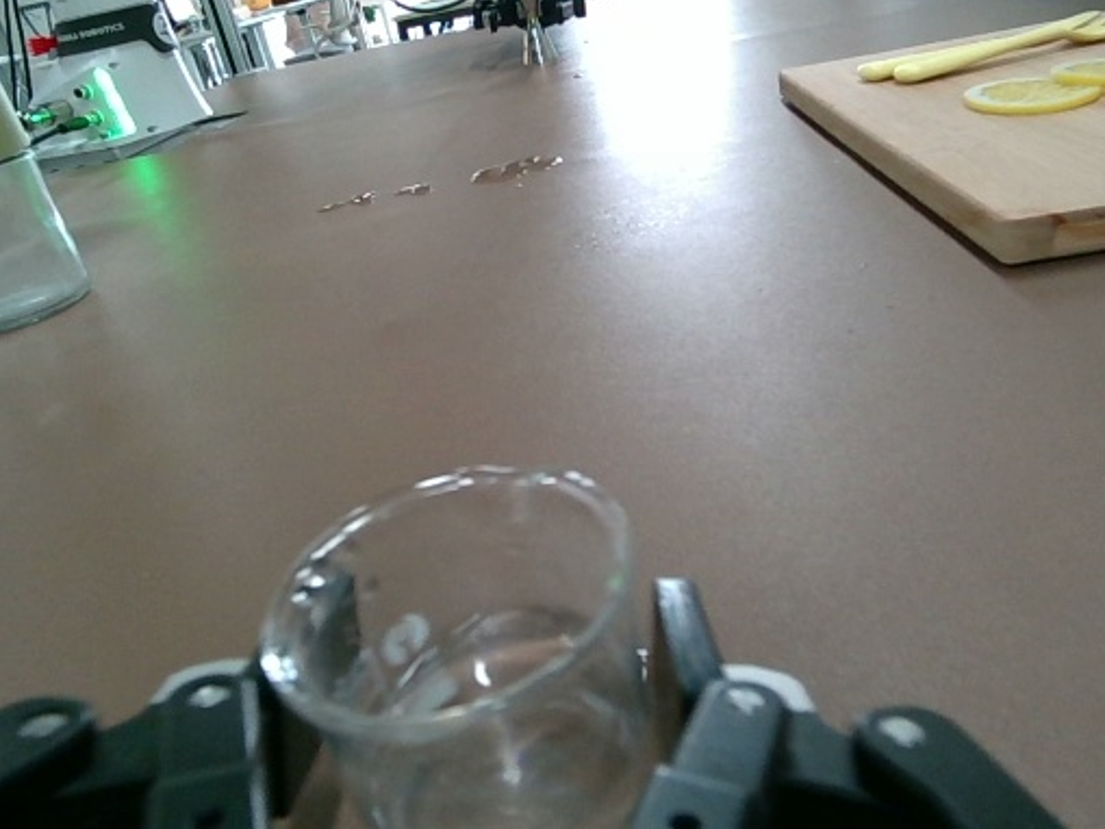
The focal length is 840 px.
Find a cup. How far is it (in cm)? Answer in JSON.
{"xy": [450, 632], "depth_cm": 15.3}
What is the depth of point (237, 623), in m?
0.20
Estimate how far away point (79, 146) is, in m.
0.94
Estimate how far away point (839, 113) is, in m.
0.45
